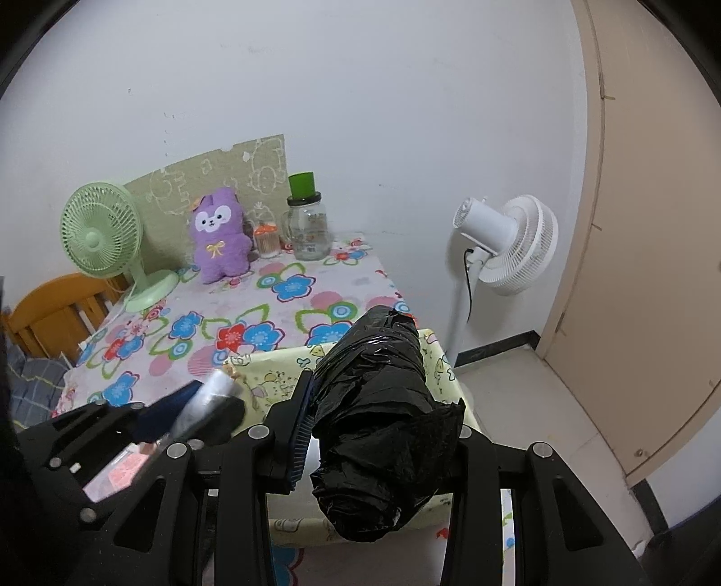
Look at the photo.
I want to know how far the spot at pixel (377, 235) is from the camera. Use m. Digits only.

0.75

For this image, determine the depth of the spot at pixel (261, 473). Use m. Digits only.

0.06

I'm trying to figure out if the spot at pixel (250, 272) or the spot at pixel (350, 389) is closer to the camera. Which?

spot at pixel (350, 389)

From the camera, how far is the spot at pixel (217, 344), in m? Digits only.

0.40

